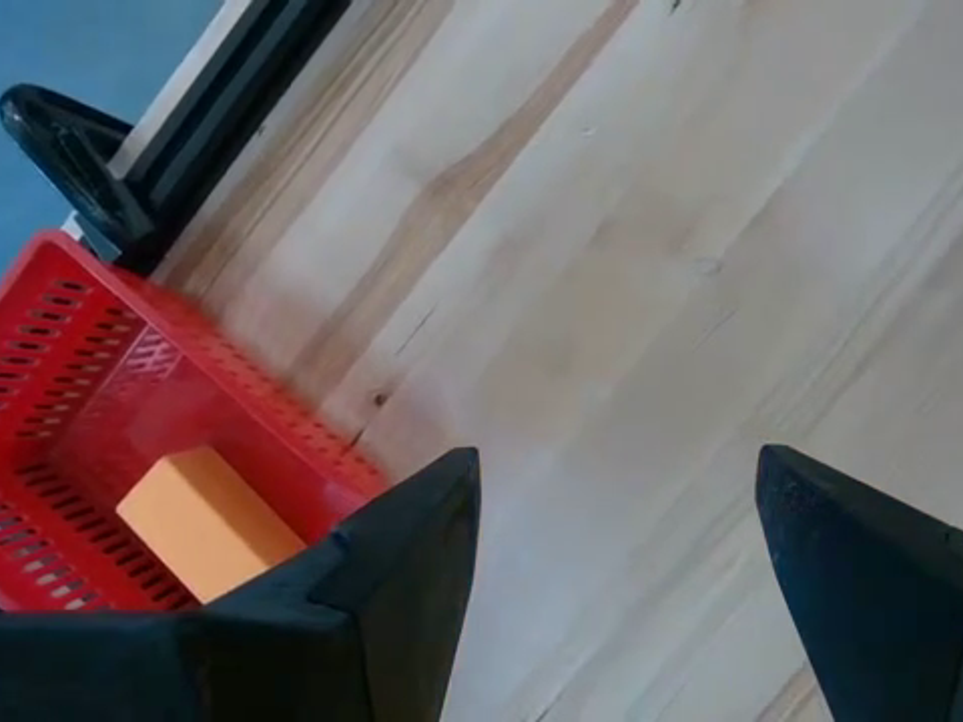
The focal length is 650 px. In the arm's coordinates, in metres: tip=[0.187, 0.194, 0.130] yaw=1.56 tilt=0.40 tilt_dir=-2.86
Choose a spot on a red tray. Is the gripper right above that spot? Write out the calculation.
Red tray: pixel (43, 402)
Going straight down, the gripper lands at: (641, 427)
Gap right in the picture ~ -0.237 m
Gap up in the picture ~ 0.009 m
Picture right, in the arm's axes = (cos(yaw), sin(yaw)) = (cos(1.56), sin(1.56)) = (0.011, 1.000)
Picture up, in the arm's axes = (-sin(yaw), cos(yaw)) = (-1.000, 0.011)
Move = gap right * picture right + gap up * picture up = -0.237 * (0.011, 1.000) + 0.009 * (-1.000, 0.011) = (-0.012, -0.237) m
Goal = tip + move = (0.187, 0.194) + (-0.012, -0.237) = (0.175, -0.043) m
Distance to move = sqrt((-0.012)**2 + (-0.237)**2) = 0.237 m
Lined up (within 0.02 m)? 0.237 >= 0.02, so no
